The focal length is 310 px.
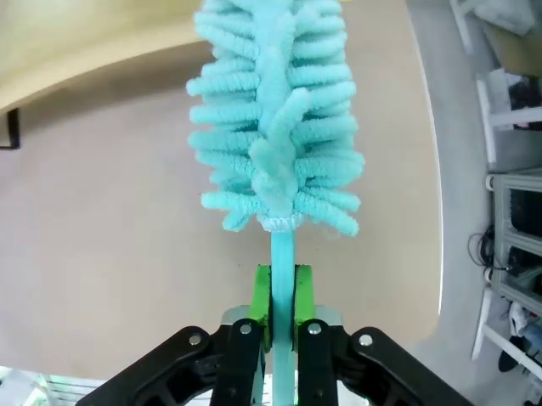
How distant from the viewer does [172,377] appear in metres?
0.082

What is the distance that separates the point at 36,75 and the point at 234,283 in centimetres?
32.7

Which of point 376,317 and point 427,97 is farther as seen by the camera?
point 376,317

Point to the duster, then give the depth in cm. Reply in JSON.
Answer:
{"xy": [275, 127], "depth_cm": 10.1}

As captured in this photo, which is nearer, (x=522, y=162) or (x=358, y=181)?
(x=358, y=181)

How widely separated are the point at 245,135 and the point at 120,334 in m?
0.415

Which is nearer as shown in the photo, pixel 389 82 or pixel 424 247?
pixel 389 82

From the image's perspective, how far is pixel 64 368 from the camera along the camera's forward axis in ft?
1.292

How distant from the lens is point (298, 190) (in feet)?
0.368

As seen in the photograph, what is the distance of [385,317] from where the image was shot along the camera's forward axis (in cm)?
40.5

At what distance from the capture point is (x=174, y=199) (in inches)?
14.54

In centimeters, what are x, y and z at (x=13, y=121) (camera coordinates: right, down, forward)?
(-39.6, -12.9, 33.9)

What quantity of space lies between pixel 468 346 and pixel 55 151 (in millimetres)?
2013

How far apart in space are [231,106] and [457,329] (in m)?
1.792

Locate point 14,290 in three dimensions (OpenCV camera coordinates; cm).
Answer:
(-43.5, 14.5, 37.4)

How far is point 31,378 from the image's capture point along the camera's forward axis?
52.7 cm

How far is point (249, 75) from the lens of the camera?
0.347 feet

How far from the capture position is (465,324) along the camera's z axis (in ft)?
4.492
